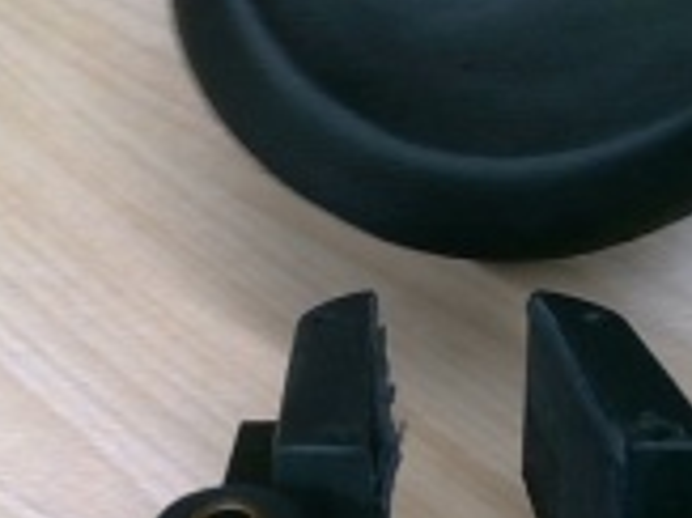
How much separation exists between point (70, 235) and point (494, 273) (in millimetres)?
67

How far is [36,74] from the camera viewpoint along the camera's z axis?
0.505 ft

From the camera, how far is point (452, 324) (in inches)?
5.56

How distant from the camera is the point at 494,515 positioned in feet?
0.444

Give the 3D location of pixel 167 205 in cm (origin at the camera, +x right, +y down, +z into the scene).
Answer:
(-2.8, -0.8, 14.8)

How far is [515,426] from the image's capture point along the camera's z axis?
5.41 inches

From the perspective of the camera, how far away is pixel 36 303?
0.480 feet

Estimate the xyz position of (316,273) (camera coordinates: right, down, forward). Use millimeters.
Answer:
(-5, 2, 144)

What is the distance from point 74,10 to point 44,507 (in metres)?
0.080

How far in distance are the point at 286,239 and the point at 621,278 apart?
52 mm

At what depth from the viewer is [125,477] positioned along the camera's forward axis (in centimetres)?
14.0

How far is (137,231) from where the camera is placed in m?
0.148

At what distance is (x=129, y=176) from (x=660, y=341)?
0.285ft

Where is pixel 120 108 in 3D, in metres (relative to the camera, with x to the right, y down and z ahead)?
(-0.036, -0.024, 0.152)

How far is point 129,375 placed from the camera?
0.143 m

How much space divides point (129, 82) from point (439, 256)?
0.058m

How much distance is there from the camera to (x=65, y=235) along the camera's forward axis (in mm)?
148
